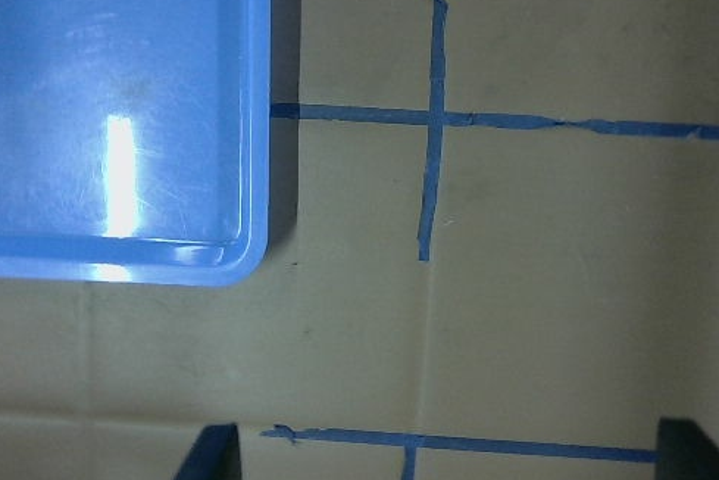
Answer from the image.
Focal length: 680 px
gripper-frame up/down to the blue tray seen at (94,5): up 14.9 cm
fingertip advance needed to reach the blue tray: 32.5 cm
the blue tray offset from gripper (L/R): left 21.8 cm
